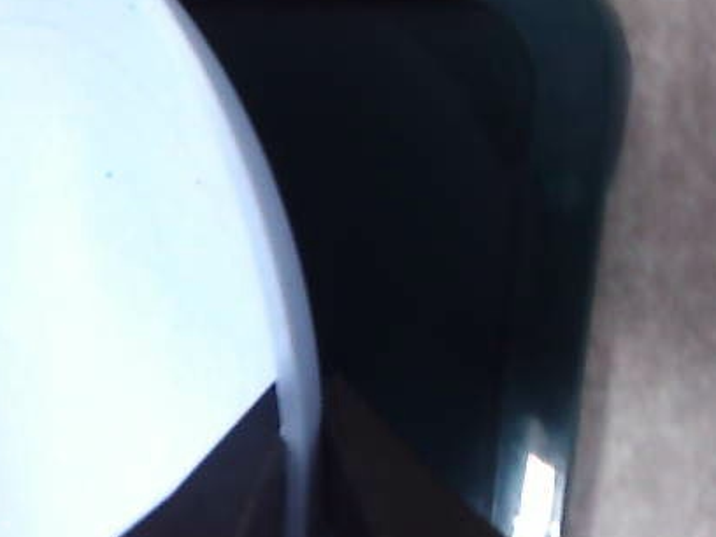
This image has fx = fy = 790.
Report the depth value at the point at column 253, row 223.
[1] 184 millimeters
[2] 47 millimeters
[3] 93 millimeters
[3]
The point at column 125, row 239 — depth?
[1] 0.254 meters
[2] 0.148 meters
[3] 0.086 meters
[2]
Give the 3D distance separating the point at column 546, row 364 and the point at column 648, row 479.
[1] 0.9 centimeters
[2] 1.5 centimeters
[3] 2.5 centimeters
[3]
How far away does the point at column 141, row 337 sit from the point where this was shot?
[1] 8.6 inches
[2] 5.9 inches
[2]
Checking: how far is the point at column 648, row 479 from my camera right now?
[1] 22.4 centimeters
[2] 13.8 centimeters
[2]
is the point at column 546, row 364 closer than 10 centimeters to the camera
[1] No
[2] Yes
[1]
